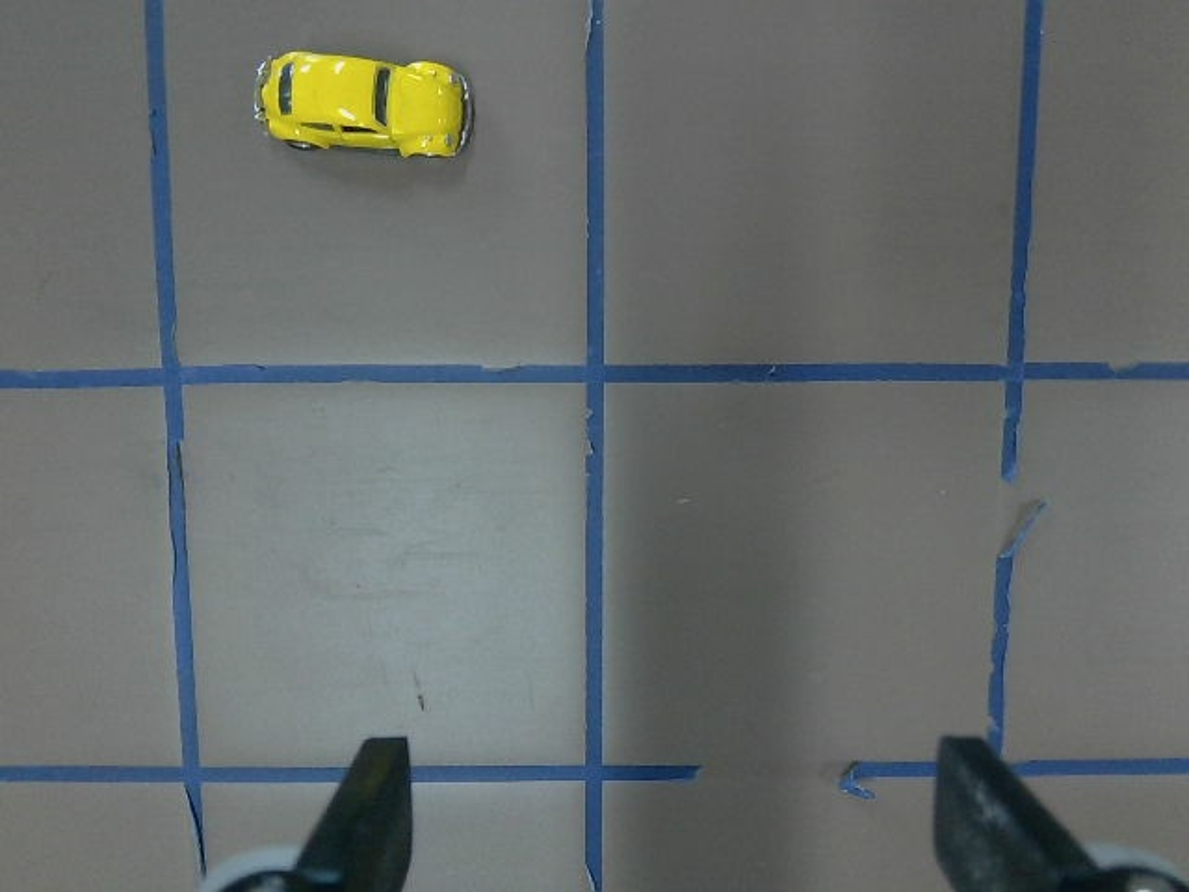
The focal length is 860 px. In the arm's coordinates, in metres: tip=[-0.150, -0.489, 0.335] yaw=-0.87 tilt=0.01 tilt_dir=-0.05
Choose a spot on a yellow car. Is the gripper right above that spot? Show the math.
Yellow car: at (320, 101)
Where the gripper would land: (618, 489)
Error right in the picture ≈ -0.153 m
Error up in the picture ≈ 0.211 m
Picture right, in the arm's axes = (cos(yaw), sin(yaw)) = (cos(-0.87), sin(-0.87)) = (0.645, -0.764)
Picture up, in the arm's axes = (-sin(yaw), cos(yaw)) = (0.764, 0.645)
Move = error right × picture right + error up × picture up = -0.153 × (0.645, -0.764) + 0.211 × (0.764, 0.645) = (0.063, 0.253) m
New position = tip + move = (-0.150, -0.489) + (0.063, 0.253) = (-0.087, -0.236) m
Distance to move = √(0.063² + 0.253²) = 0.261 m
Lined up (within 0.02 m)? 0.261 ≥ 0.02, so no
